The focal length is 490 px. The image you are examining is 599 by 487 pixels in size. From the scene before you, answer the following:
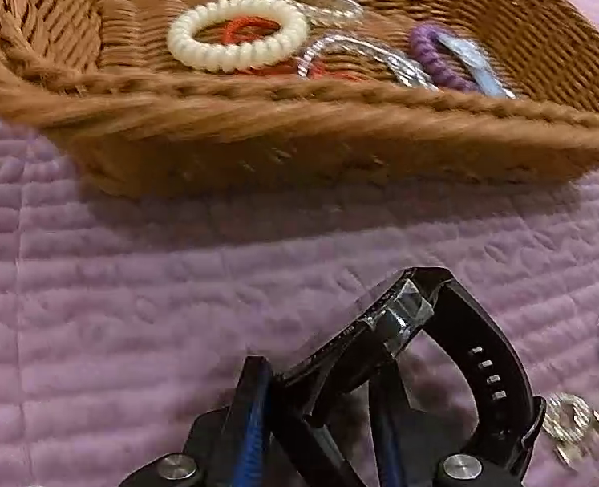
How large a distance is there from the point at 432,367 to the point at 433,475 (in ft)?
0.229

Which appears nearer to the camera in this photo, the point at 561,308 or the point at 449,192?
the point at 561,308

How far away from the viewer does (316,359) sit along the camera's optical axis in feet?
0.333

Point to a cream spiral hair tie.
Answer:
(240, 33)

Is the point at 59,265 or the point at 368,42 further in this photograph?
the point at 368,42

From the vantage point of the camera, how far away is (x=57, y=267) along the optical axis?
0.135m

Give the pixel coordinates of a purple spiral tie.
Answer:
[435,53]

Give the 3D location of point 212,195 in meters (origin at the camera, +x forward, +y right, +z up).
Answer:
(0.166, -0.030, 0.016)

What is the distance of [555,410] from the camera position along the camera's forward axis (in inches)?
5.72

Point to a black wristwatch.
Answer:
(414, 337)

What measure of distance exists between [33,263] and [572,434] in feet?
0.598

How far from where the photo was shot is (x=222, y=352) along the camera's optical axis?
0.439 feet

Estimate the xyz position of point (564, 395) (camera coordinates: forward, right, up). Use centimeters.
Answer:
(15.0, 9.2, -5.3)

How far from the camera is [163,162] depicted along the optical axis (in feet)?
0.438

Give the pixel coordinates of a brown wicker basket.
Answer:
(255, 144)

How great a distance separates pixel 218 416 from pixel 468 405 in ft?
0.267

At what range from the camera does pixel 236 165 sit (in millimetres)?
144

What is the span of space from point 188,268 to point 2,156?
83mm

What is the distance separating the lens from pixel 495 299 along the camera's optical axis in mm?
170

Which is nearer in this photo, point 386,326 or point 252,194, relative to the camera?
point 386,326

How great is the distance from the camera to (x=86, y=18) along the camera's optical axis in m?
0.174
